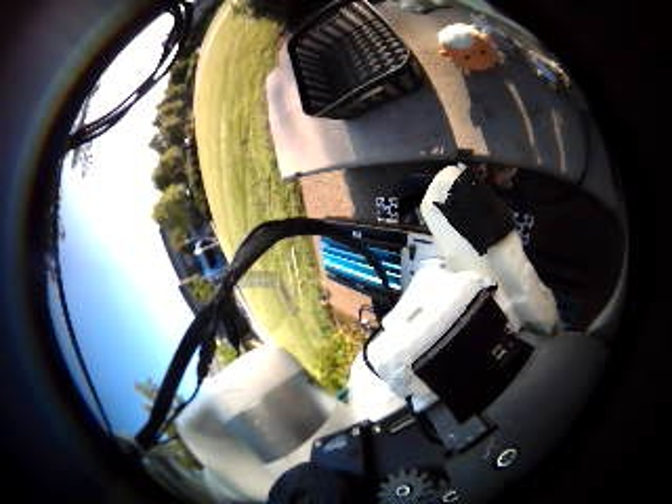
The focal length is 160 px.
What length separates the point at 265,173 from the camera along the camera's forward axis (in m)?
1.904

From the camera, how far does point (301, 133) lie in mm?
543

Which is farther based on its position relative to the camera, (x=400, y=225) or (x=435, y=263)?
(x=400, y=225)

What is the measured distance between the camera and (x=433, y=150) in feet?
1.000

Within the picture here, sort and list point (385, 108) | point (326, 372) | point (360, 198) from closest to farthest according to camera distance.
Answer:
1. point (385, 108)
2. point (360, 198)
3. point (326, 372)

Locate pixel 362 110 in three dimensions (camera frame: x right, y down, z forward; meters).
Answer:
(0.073, -0.365, 0.335)

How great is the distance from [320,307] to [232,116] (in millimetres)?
3843

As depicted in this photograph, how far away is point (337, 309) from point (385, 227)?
1.968 m

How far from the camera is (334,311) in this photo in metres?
2.107

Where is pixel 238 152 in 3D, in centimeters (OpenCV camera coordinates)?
(-174.6, -173.4, 233.7)

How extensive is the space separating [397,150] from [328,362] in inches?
81.56

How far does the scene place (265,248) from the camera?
178mm

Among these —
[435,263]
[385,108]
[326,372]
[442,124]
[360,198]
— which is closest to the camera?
[435,263]

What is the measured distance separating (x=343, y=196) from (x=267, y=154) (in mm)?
1239

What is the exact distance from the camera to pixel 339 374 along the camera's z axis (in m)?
1.461

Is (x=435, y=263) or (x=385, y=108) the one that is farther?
(x=385, y=108)

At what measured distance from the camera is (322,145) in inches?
20.20

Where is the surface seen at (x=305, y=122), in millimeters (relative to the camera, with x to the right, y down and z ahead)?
(-111, -477, 505)

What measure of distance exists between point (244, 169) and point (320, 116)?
2.775 metres

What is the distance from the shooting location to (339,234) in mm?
231

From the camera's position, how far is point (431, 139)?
0.966ft

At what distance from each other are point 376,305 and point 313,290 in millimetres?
1949

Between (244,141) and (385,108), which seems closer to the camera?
(385,108)
